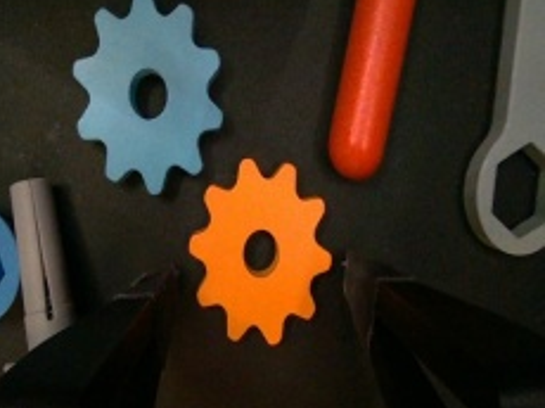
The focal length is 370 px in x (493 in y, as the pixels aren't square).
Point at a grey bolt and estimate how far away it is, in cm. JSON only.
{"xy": [34, 252], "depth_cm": 13.1}
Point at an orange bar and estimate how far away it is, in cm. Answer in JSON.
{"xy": [382, 51], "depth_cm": 12.5}
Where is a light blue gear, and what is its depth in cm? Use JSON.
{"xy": [148, 93], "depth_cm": 14.2}
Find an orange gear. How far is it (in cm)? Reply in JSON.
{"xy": [259, 247], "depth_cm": 14.9}
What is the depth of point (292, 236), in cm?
14.1
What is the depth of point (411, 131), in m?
0.145
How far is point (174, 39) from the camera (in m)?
0.133
